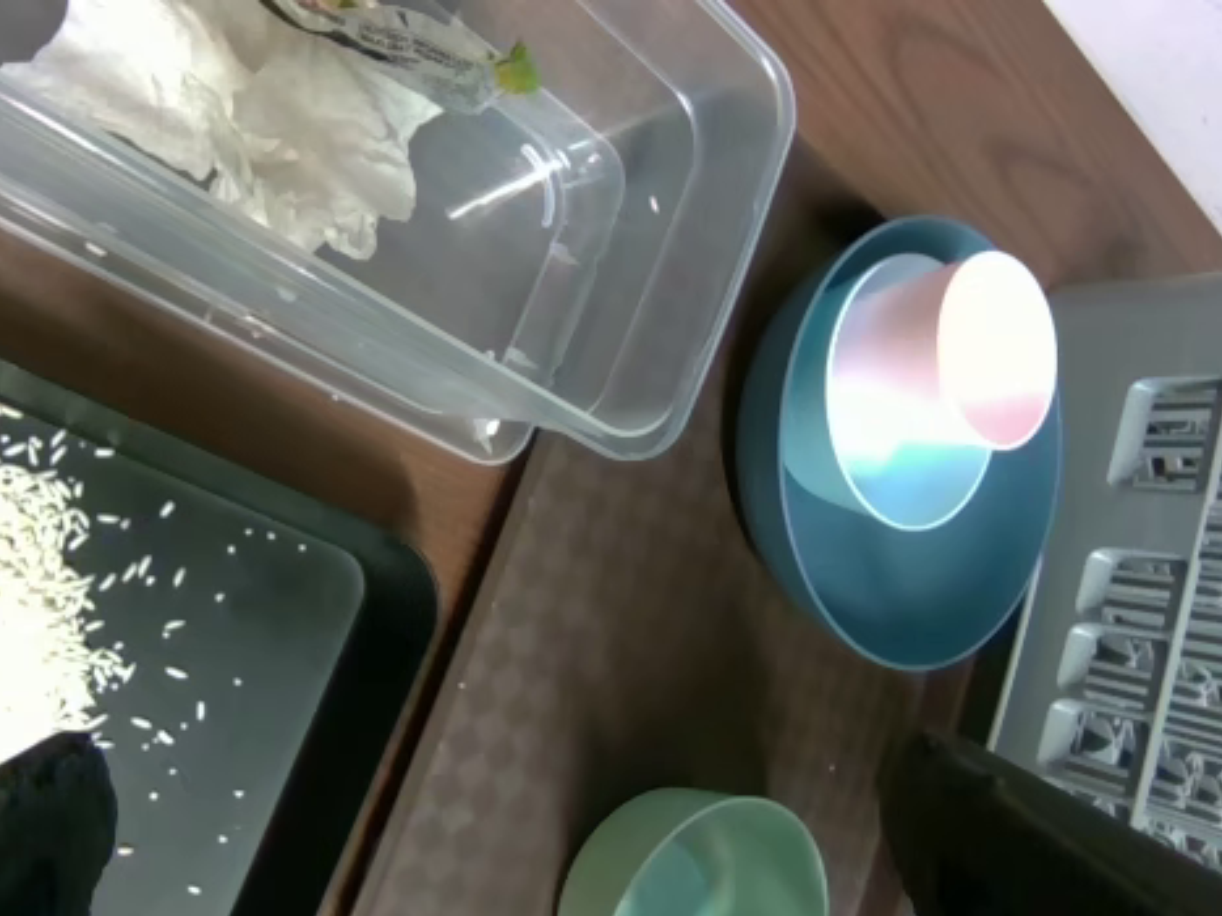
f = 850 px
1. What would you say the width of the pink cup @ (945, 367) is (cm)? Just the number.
8.9
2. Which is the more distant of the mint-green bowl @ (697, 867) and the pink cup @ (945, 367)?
mint-green bowl
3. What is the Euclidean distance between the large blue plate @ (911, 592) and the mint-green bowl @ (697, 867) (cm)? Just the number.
16.7
